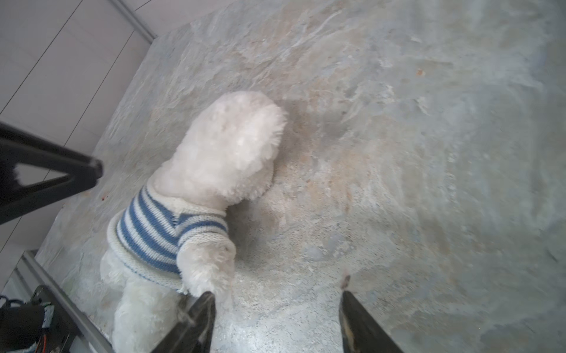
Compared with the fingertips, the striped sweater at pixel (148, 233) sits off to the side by 11.6 centimeters left.
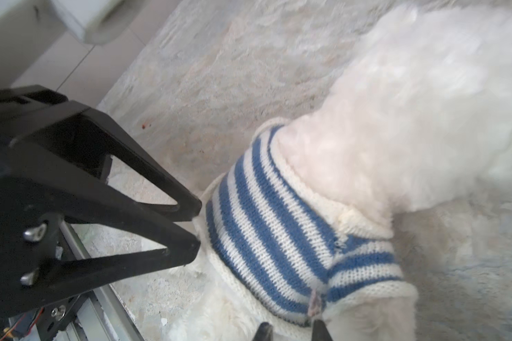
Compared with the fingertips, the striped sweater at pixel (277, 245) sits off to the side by 0.4 centimeters left.
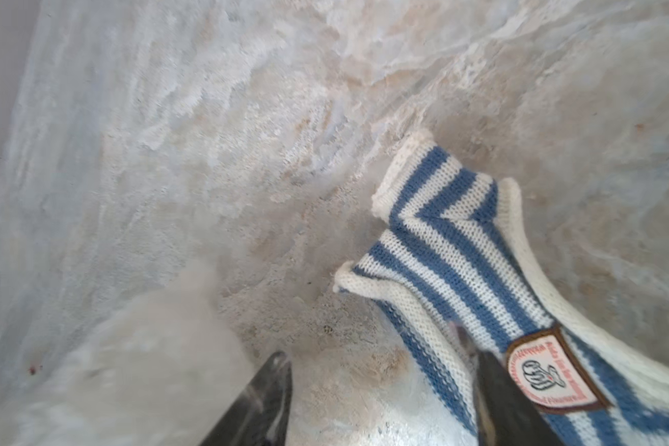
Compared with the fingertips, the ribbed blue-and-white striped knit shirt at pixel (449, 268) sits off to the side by 3.8 centimeters right.
